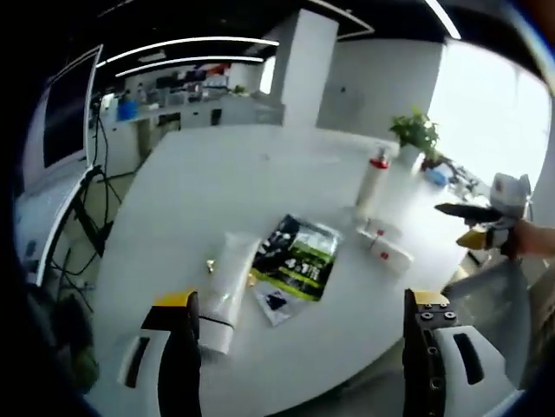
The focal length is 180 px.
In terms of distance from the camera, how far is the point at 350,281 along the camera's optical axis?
10.19 inches

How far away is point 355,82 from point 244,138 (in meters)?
2.815

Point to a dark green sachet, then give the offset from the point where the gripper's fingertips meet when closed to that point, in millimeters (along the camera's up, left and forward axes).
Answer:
(299, 256), offset (-16, -8, 157)

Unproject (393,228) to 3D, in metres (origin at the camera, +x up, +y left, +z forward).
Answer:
(-0.031, -0.198, 0.338)

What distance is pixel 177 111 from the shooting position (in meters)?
1.653

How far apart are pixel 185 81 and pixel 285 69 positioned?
9.946 feet

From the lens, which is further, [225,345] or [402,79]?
[402,79]

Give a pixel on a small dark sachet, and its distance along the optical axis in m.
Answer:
[276, 301], 0.215 m

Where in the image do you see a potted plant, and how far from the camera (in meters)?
[417,134], 0.819 meters

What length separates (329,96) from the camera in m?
2.952

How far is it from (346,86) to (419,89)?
53.42 inches

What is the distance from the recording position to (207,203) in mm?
351

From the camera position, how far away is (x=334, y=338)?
0.606ft

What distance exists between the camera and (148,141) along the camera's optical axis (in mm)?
2198

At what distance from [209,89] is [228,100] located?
384.7 centimetres

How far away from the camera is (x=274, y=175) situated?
0.495m

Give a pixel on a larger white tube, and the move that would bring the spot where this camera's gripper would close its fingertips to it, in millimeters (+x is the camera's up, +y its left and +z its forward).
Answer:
(228,287), offset (-35, 77, 69)

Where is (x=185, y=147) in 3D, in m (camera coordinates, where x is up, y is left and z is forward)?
(0.264, 0.441, 0.600)

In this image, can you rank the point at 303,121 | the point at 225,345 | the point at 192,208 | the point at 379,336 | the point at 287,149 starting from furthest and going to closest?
the point at 303,121 > the point at 287,149 > the point at 192,208 > the point at 379,336 > the point at 225,345

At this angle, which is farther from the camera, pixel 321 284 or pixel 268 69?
pixel 268 69

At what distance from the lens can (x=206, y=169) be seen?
46.6 cm
